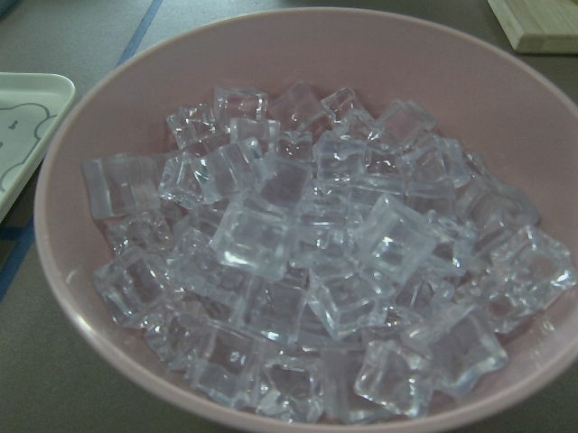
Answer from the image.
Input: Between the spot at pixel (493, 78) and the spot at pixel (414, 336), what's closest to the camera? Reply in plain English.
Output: The nearer one is the spot at pixel (414, 336).
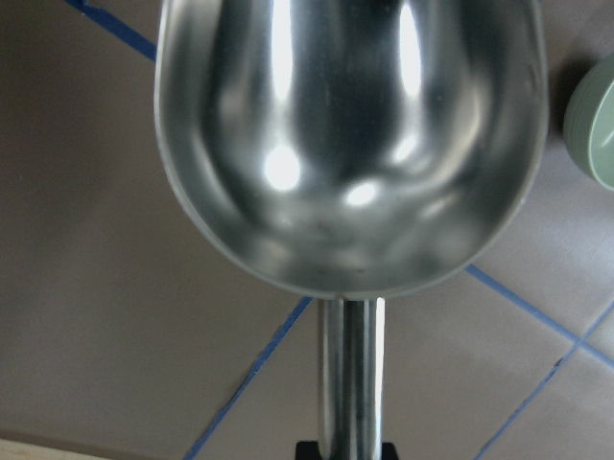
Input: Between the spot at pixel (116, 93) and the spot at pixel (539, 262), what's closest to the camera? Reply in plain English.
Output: The nearer one is the spot at pixel (116, 93).
